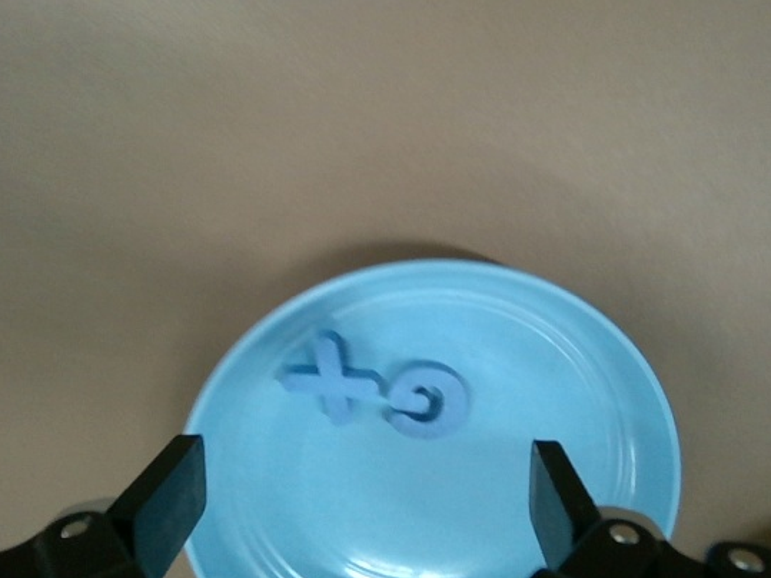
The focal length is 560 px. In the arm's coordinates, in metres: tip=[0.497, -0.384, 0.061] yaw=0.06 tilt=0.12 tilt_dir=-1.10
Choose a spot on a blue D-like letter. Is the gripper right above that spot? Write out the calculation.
Blue D-like letter: pixel (429, 397)
Going straight down, the gripper lands at: (370, 386)
Error right in the picture ≈ 0.024 m
Error up in the picture ≈ -0.006 m
Picture right, in the arm's axes = (cos(yaw), sin(yaw)) = (cos(0.06), sin(0.06)) = (0.998, 0.060)
Picture up, in the arm's axes = (-sin(yaw), cos(yaw)) = (-0.060, 0.998)
Move = error right × picture right + error up × picture up = 0.024 × (0.998, 0.060) + (-0.006) × (-0.060, 0.998) = (0.024, -0.005) m
Target = tip + move = (0.497, -0.384) + (0.024, -0.005) = (0.521, -0.389) m
Distance to move = √(0.024² + (-0.005)²) = 0.025 m
Lined up (within 0.02 m)? 0.025 ≥ 0.02, so no
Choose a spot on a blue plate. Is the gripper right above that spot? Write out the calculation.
Blue plate: pixel (349, 501)
Going straight down, the gripper lands at: (370, 386)
Error right in the picture ≈ -0.011 m
Error up in the picture ≈ -0.057 m
Picture right, in the arm's axes = (cos(yaw), sin(yaw)) = (cos(0.06), sin(0.06)) = (0.998, 0.060)
Picture up, in the arm's axes = (-sin(yaw), cos(yaw)) = (-0.060, 0.998)
Move = error right × picture right + error up × picture up = -0.011 × (0.998, 0.060) + (-0.057) × (-0.060, 0.998) = (-0.008, -0.058) m
Target = tip + move = (0.497, -0.384) + (-0.008, -0.058) = (0.489, -0.442) m
Distance to move = √((-0.008)² + (-0.058)²) = 0.059 m
Lined up (within 0.02 m)? 0.059 ≥ 0.02, so no
